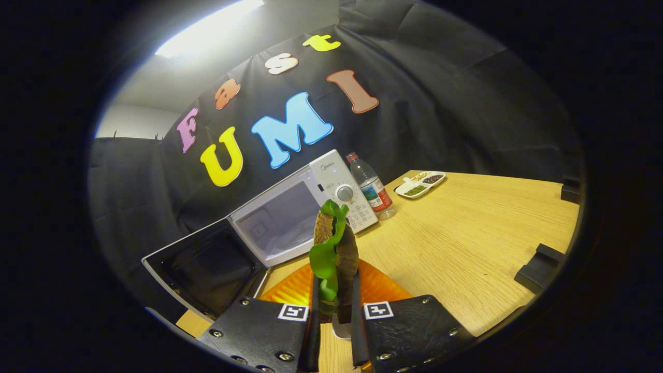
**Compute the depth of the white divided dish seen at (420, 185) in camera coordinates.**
48.9 centimeters

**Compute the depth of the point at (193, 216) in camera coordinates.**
80.3 centimeters

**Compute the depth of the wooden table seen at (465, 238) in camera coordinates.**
20.3 centimeters

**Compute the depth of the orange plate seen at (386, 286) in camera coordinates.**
8.9 centimeters

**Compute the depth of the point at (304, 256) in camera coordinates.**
46.3 centimeters

